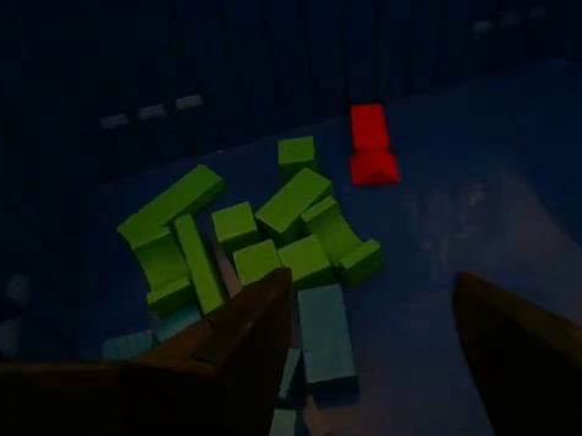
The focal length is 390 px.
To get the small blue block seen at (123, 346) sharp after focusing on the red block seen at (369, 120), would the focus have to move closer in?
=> yes
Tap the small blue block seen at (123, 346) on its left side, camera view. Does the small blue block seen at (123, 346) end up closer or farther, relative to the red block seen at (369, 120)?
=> closer
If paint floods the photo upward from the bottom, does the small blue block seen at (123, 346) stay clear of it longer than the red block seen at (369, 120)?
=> no
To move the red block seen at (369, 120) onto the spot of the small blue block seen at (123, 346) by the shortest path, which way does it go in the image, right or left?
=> left
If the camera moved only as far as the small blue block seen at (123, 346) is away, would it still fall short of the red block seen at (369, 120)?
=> yes
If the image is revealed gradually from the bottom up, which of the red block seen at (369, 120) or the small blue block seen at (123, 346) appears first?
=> the small blue block
